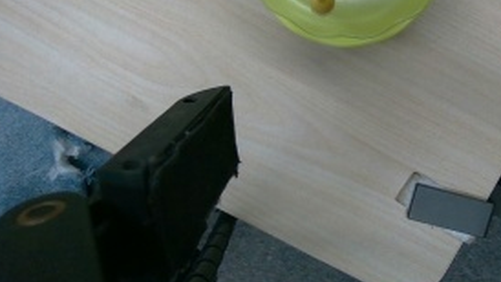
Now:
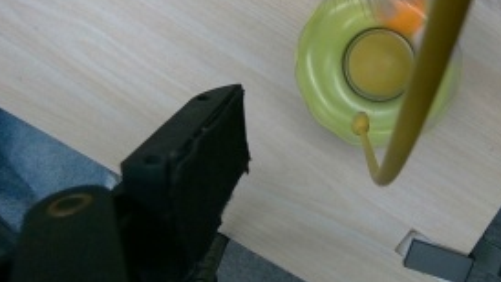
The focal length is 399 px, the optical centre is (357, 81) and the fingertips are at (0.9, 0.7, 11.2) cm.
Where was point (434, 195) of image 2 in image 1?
[438, 126]
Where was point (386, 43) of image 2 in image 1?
out of view
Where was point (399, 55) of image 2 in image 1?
out of view
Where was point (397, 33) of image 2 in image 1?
out of view
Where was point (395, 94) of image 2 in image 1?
out of view
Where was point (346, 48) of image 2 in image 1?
out of view
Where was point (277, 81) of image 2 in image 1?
out of view
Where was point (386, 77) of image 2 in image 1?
out of view
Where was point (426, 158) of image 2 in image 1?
[424, 80]
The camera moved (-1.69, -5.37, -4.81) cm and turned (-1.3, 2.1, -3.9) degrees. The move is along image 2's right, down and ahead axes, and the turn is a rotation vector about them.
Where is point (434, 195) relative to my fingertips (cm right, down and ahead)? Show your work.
Same point in image 1: (438, 126)
Lens distortion: small
Without the rotation = (438, 126) rotated by (1.3, -2.1, 3.9) degrees = (420, 121)
Shift in y = 121 - 195 = -74 px
Pixels from centre = 121 - 81 = 40 px
Depth = (focal length × move down - pixels from centre × move ahead) / shift = (399 × (-5.37) - 40 × (-4.81)) / (-74) = (-2142.63 - (-192.4)) / (-74) = -1950.23 / (-74) = 26.4 cm
Right of the camera = (x - centre x) × depth / focal length = (434 - 357) × 26.4 / 399 = 5.1 cm
Down from the camera = (y - centre y) × depth / focal length = (195 - 81) × 26.4 / 399 = 7.5 cm
From the fingertips = (right, down, depth) - fingertips = (5.1, 7.5, 26.4) - (0.9, 0.7, 11.2) = (4.2, 6.8, 15.2) cm
Between the fingers? no
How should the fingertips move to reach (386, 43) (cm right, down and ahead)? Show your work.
Same point in image 1: out of view, so can't triangulate
Depth ≈ 19.4 cm
Right of the camera = (x - centre x) × depth / focal length = (386 - 357) × 19.4 / 399 = 1.4 cm
Down from the camera = (y - centre y) × depth / focal length = (43 - 81) × 19.4 / 399 = -1.8 cm
From the fingertips = (right, down, depth) - fingertips = (1.4, -1.8, 19.4) - (0.9, 0.7, 11.2) = (0.5, -2.5, 8.2) cm
Between the fingers? no
